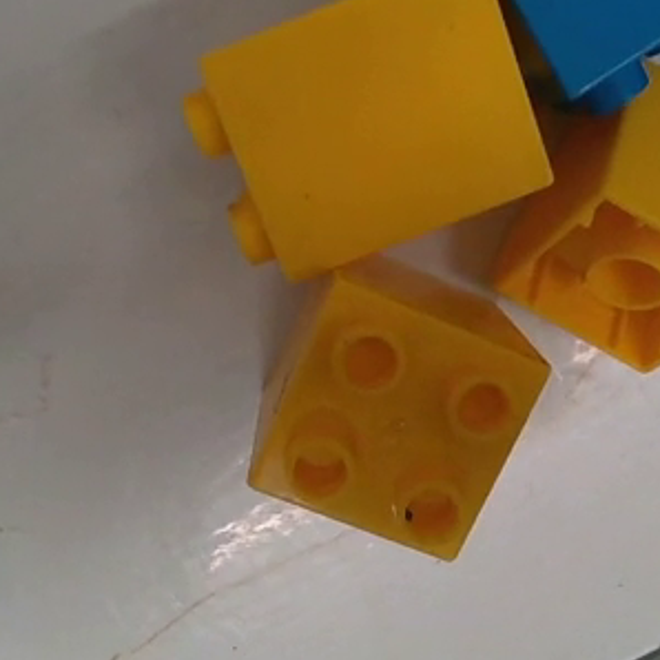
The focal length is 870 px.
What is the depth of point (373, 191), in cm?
11.4
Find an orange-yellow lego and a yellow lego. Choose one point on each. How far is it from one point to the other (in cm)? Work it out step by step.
Orange-yellow lego: pixel (654, 244), depth ≈ 12.6 cm
Yellow lego: pixel (375, 118), depth ≈ 11.2 cm
Gap in the image plane ≈ 4.3 cm
Depth gap = 12.6 - 11.2 = 1.4 cm
Straight-line distance = √(gap in the image plane² + depth gap²) = √(4.3² + 1.4²) = 4.5 cm
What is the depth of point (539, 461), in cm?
16.0
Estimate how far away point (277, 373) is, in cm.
13.9
